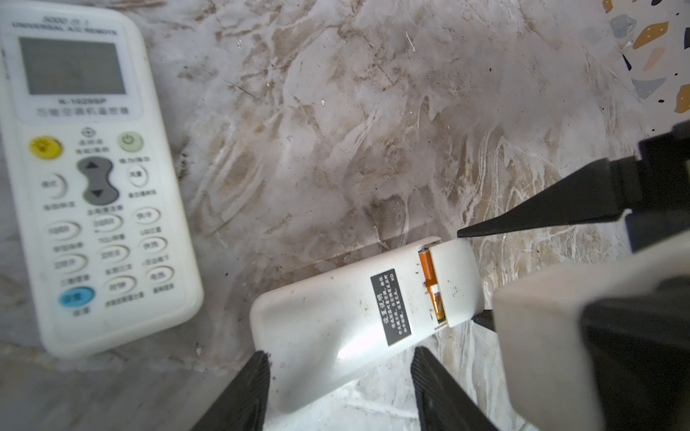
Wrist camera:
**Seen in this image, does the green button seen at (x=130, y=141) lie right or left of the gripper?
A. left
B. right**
A

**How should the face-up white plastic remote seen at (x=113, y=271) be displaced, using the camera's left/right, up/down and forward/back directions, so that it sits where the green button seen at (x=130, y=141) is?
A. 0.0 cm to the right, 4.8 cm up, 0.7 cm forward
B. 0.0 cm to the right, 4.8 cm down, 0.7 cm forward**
A

